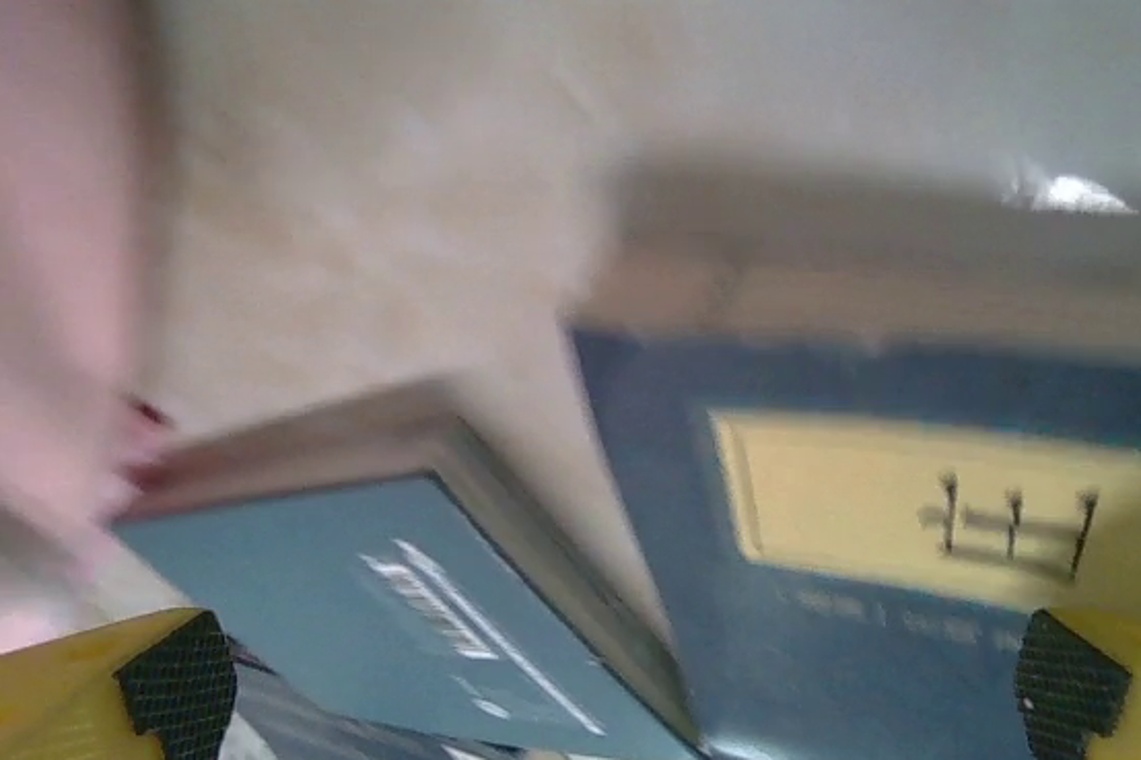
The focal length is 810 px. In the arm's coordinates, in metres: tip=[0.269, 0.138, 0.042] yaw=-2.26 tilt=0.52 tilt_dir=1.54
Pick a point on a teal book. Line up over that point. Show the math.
Teal book: at (375, 612)
Where the gripper would land: (693, 506)
Gap right in the picture ≈ -0.069 m
Gap up in the picture ≈ -0.076 m
Picture right, in the arm's axes = (cos(yaw), sin(yaw)) = (cos(-2.26), sin(-2.26)) = (-0.636, -0.772)
Picture up, in the arm's axes = (-sin(yaw), cos(yaw)) = (0.772, -0.636)
Move = gap right × picture right + gap up × picture up = -0.069 × (-0.636, -0.772) + (-0.076) × (0.772, -0.636) = (-0.015, 0.102) m
New position = tip + move = (0.269, 0.138) + (-0.015, 0.102) = (0.254, 0.240) m
Distance to move = √((-0.015)² + 0.102²) = 0.103 m
Already lined up (within 0.02 m)? 0.103 ≥ 0.02, so no
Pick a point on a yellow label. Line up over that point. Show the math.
Yellow label: at (890, 536)
Where the gripper would land: (693, 506)
Gap right in the picture ≈ 0.025 m
Gap up in the picture ≈ 0.006 m (as if seen from straight overhead; perspective puts the point's pixel below the landing spot)
Picture right, in the arm's axes = (cos(yaw), sin(yaw)) = (cos(-2.26), sin(-2.26)) = (-0.636, -0.772)
Picture up, in the arm's axes = (-sin(yaw), cos(yaw)) = (0.772, -0.636)
Move = gap right × picture right + gap up × picture up = 0.025 × (-0.636, -0.772) + 0.006 × (0.772, -0.636) = (-0.011, -0.023) m
New position = tip + move = (0.269, 0.138) + (-0.011, -0.023) = (0.258, 0.115) m
Distance to move = √((-0.011)² + (-0.023)²) = 0.025 m
Already lined up (within 0.02 m)? 0.025 ≥ 0.02, so no
